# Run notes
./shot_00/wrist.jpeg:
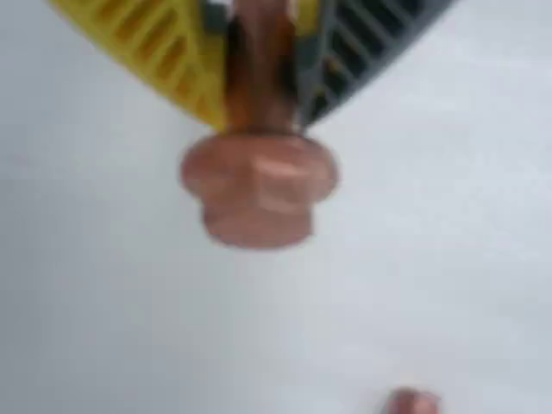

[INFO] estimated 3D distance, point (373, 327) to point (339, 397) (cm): 3.9
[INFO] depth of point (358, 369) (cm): 18.7
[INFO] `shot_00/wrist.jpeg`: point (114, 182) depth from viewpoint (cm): 17.0
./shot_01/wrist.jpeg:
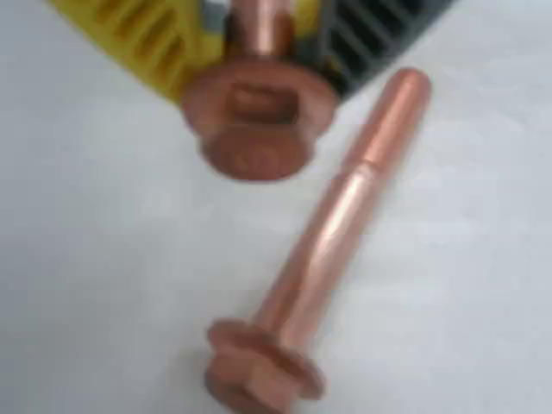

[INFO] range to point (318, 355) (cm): 18.5
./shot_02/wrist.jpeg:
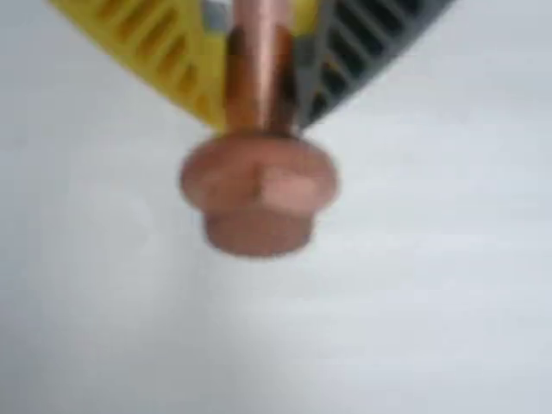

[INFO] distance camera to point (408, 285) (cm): 17.7
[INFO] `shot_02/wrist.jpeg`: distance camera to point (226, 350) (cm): 19.3
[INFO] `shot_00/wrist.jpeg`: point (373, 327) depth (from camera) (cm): 18.3
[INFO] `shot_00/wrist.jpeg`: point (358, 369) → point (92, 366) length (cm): 12.6
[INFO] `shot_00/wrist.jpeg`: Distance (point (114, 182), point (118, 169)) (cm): 0.6
